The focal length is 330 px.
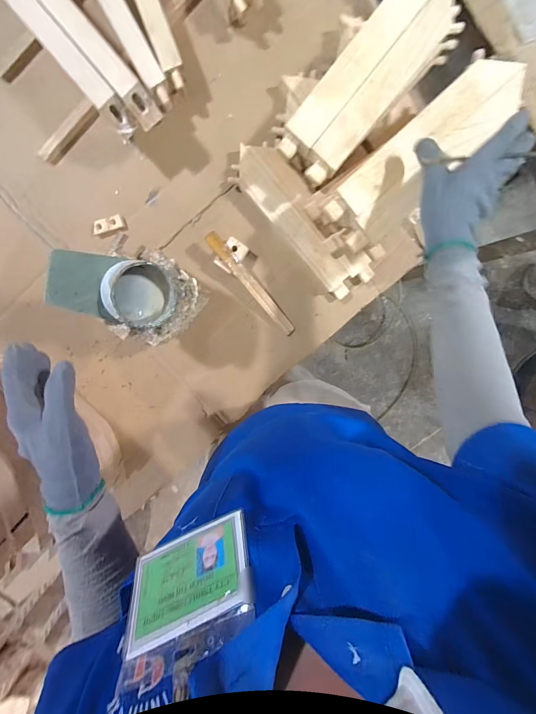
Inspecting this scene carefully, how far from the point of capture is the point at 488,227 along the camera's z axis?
1.296 metres

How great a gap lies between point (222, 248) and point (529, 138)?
0.410 metres

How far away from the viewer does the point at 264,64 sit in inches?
20.86

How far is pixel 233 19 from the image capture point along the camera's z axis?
488 mm

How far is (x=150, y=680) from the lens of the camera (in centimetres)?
20.5

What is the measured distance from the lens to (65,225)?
0.559 meters

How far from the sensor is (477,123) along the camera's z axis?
1.359ft

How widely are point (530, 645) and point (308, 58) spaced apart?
0.723m

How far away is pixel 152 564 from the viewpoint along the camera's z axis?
260 millimetres

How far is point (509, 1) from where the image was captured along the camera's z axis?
0.440 m

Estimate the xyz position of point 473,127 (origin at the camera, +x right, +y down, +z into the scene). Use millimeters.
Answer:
(262, -292, 415)

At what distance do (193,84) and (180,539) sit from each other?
651 millimetres

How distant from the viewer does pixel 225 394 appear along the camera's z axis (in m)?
0.610

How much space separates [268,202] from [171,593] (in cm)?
52.3

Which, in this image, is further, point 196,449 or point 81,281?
point 196,449

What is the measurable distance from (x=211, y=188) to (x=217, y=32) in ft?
0.767

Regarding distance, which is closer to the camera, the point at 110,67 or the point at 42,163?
the point at 110,67

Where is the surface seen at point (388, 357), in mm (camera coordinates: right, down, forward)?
(498, 3, 1347)

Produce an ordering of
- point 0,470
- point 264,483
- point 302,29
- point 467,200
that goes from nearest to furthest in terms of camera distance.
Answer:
point 264,483 → point 467,200 → point 0,470 → point 302,29

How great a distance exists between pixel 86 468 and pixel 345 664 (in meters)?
0.277

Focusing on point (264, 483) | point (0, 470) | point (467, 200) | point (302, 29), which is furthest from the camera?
point (302, 29)

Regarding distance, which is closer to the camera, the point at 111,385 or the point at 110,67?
the point at 110,67

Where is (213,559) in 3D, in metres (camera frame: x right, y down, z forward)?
(-0.040, 0.149, 0.239)
